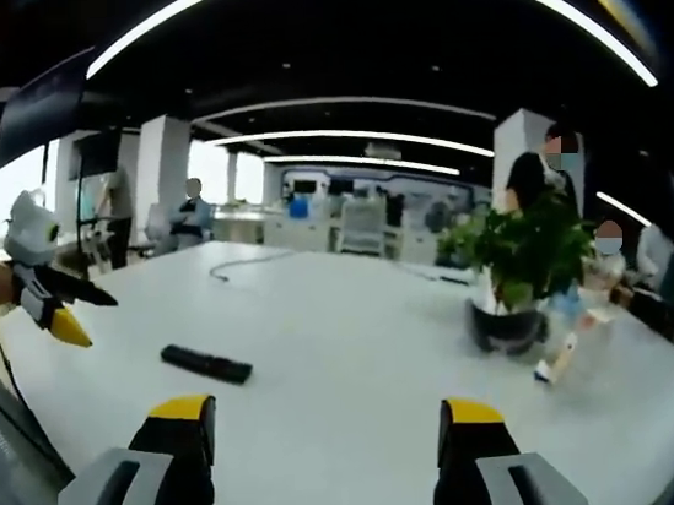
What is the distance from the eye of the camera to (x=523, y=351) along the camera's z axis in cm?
38.8

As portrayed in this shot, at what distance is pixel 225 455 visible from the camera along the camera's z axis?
0.18 metres

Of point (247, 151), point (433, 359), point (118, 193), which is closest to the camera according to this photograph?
point (433, 359)

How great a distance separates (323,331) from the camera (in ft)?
1.54

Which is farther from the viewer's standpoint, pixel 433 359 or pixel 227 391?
pixel 433 359

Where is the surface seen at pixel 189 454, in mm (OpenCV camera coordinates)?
(-45, 61, 52)

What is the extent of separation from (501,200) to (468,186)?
252.7cm

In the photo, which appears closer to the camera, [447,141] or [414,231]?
[414,231]

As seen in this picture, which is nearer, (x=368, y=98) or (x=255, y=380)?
(x=255, y=380)

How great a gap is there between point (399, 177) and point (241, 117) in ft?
11.22

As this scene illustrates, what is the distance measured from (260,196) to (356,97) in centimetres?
304.3

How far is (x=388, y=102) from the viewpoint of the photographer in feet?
10.70

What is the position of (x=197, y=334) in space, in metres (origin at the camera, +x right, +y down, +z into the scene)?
(-0.251, 0.143, 0.400)

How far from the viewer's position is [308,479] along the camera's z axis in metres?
0.17

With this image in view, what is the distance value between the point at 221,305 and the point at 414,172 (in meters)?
5.46

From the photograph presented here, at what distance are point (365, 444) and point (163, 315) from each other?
46.1 centimetres

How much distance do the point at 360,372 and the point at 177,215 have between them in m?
2.67

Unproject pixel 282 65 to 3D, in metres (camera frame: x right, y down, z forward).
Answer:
(-0.575, -2.169, 2.362)

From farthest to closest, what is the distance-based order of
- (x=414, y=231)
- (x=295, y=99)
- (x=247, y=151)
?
(x=247, y=151) > (x=295, y=99) > (x=414, y=231)

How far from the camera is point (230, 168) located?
17.069ft

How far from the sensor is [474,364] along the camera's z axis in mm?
374

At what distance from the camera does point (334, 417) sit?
0.26 meters

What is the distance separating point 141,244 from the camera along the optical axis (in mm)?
2487
